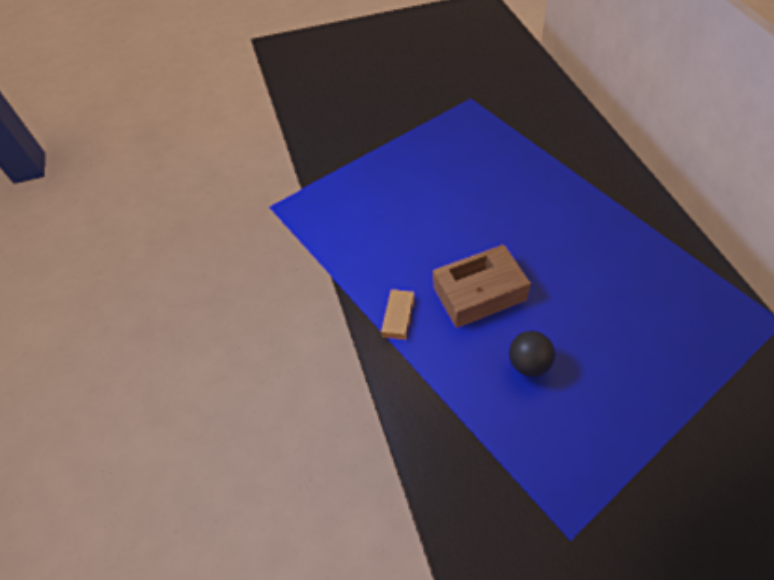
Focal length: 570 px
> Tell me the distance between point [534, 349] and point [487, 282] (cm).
12.1
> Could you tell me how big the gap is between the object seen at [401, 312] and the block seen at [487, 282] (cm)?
3.1
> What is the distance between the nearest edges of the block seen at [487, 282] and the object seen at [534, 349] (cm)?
5.9
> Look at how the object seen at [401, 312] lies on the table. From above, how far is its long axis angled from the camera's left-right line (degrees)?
79
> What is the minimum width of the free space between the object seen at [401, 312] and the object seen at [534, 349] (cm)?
13.4
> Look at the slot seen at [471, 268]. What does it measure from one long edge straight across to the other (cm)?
2.2
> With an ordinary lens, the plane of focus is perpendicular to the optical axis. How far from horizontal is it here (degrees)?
35
